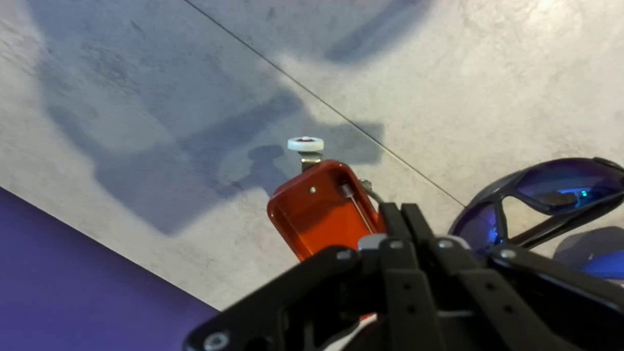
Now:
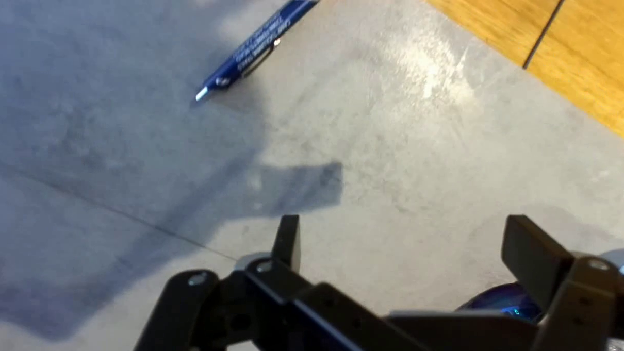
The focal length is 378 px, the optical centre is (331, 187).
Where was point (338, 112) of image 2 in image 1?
out of view
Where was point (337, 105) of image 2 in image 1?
out of view
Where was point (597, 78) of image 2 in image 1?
out of view
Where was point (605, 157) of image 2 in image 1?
out of view
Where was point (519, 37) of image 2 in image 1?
out of view
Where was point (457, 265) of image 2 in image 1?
[524, 116]
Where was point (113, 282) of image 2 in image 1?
[131, 58]
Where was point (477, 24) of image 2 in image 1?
out of view
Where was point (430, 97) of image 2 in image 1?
out of view
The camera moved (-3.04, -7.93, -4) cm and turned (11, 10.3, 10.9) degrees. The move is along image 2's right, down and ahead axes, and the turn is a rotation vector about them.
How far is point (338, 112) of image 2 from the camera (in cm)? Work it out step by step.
Same point in image 1: out of view, so can't triangulate
Estimated depth ≈ 26.4 cm
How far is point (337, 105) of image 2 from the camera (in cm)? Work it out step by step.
Same point in image 1: out of view, so can't triangulate
Estimated depth ≈ 26.3 cm
